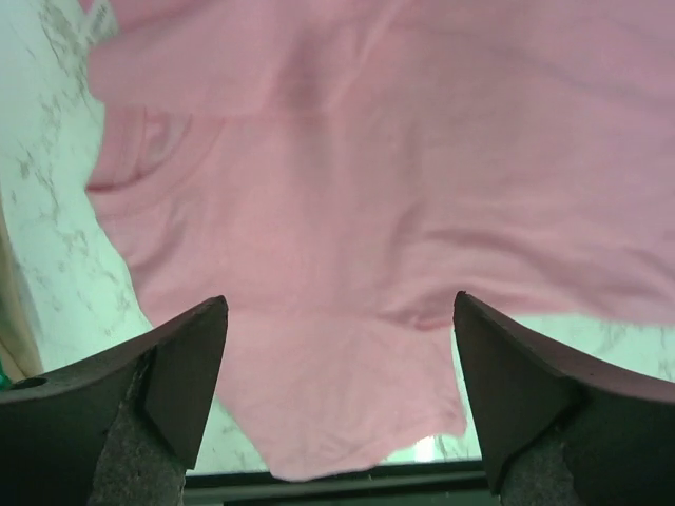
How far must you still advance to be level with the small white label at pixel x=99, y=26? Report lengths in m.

approximately 0.179 m

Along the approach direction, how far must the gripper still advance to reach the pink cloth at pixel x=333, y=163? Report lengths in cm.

approximately 14.2 cm

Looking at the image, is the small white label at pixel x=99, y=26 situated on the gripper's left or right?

left

